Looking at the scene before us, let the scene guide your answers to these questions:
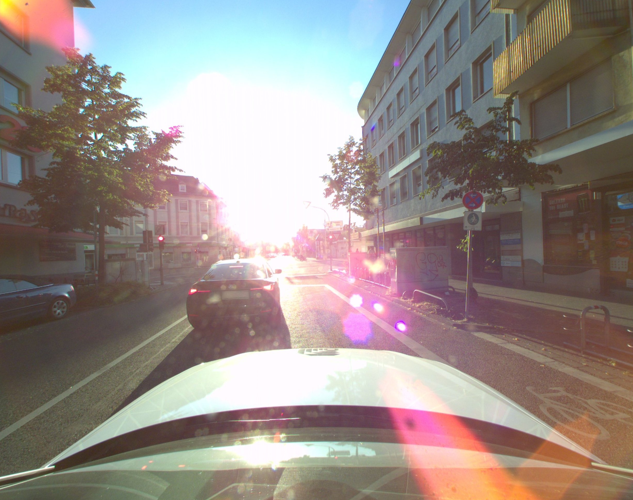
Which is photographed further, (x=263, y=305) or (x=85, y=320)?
(x=85, y=320)

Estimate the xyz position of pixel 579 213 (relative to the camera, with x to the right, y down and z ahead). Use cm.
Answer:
(794, -110, 767)

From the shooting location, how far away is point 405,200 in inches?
706

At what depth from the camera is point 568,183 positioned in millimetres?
7929

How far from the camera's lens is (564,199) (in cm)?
805

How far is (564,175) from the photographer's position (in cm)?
805

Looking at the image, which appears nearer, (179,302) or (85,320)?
(85,320)

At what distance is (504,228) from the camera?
10143 millimetres

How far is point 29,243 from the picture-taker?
35.7 feet

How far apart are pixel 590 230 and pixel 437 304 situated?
206 inches

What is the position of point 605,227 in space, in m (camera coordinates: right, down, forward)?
(8.07, -0.61, 7.09)

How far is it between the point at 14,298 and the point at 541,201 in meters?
15.4

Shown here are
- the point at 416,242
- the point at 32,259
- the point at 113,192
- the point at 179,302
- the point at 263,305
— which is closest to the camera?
the point at 263,305

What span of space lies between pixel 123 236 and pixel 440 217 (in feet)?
131

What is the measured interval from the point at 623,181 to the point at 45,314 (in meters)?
15.3

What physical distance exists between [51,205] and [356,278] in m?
13.7

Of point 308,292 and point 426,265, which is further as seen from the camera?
point 308,292

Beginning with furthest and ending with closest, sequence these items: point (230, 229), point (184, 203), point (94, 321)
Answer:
point (230, 229)
point (184, 203)
point (94, 321)

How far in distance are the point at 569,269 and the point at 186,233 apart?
42.4 meters

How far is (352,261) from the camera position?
50.7 ft

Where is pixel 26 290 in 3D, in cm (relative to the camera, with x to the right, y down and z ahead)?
(-727, 100, 624)

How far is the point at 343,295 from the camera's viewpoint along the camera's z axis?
9.21 meters

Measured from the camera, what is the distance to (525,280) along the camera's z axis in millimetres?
9387
